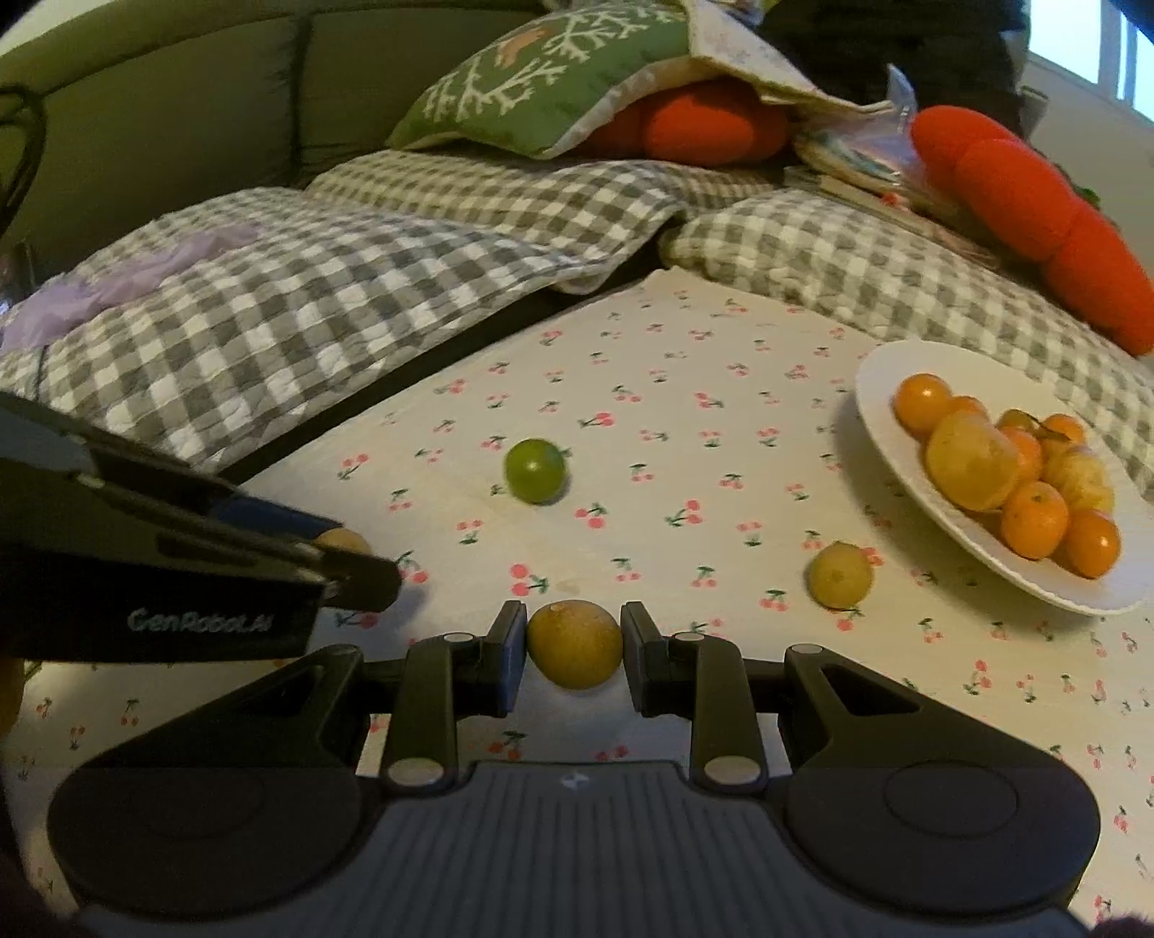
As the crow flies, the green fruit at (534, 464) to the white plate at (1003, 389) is 30 cm.
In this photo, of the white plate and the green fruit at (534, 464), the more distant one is the white plate.
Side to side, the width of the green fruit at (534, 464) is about 3 cm.
